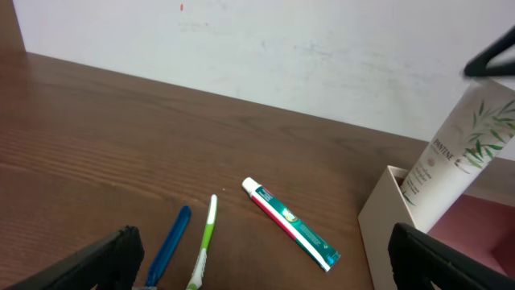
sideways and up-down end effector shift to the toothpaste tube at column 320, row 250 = right by 0.068 m, down by 0.158 m
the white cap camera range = 0.340 m
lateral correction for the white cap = left
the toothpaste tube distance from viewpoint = 0.286 m
